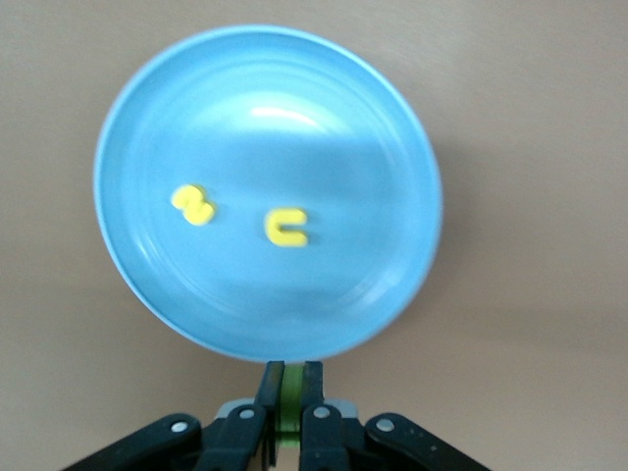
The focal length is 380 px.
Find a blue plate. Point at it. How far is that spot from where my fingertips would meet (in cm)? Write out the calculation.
Where the fingertips would meet: pixel (293, 383), depth ≈ 16.4 cm
Blue plate: pixel (267, 182), depth ≈ 22.9 cm
Ahead = object depth - fingertip depth = 22.9 - 16.4 = 6.5 cm
Right of the fingertips ≈ -2.0 cm
Down from the fingertips ≈ -9.7 cm
Total distance = √(ahead² + right² + down²) = √(6.5² + (-2.0)² + (-9.7)²) = 11.8 cm
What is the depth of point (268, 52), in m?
0.195
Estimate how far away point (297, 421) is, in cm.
12.8
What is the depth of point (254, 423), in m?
0.112
